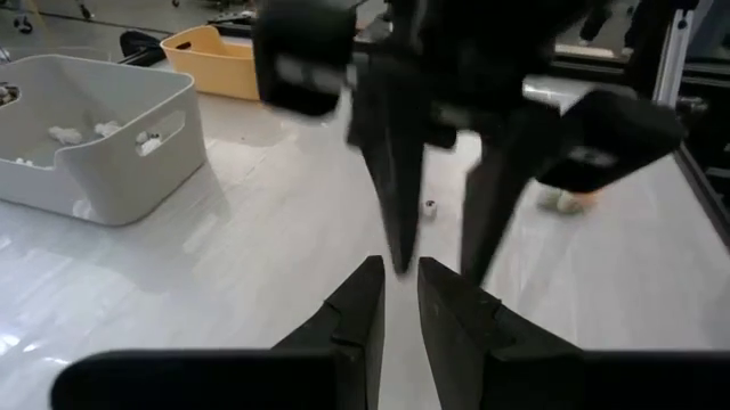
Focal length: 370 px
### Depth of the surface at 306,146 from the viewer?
The depth of the surface at 306,146 is 15.9 in.

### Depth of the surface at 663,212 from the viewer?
The depth of the surface at 663,212 is 13.1 in.

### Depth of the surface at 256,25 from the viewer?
The depth of the surface at 256,25 is 5.7 in.

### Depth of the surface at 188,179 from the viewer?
The depth of the surface at 188,179 is 14.0 in.

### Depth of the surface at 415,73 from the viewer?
The depth of the surface at 415,73 is 6.0 in.

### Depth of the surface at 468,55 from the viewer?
The depth of the surface at 468,55 is 6.1 in.

